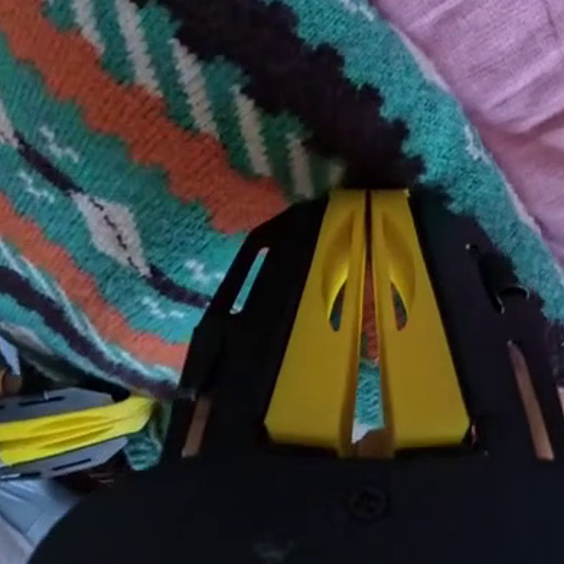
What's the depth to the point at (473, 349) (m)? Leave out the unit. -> 0.070
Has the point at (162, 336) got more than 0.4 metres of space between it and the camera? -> Nope.
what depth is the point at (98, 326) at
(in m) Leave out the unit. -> 0.202
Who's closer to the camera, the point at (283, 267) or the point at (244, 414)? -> point at (244, 414)
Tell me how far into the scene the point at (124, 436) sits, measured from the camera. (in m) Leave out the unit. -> 0.281
